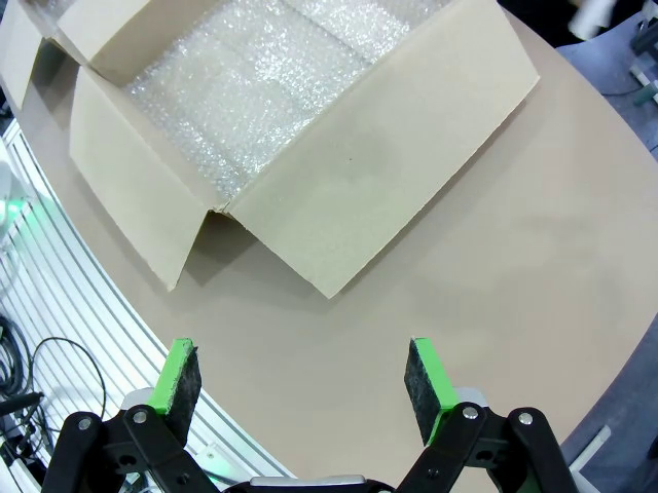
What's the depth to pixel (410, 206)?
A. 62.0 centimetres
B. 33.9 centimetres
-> B.
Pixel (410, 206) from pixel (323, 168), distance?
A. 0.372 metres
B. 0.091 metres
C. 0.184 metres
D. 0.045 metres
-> B.
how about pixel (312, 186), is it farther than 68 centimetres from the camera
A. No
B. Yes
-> A.
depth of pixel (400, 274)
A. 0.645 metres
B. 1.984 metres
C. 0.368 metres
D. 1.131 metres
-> C.
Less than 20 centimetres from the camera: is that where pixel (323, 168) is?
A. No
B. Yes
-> A.
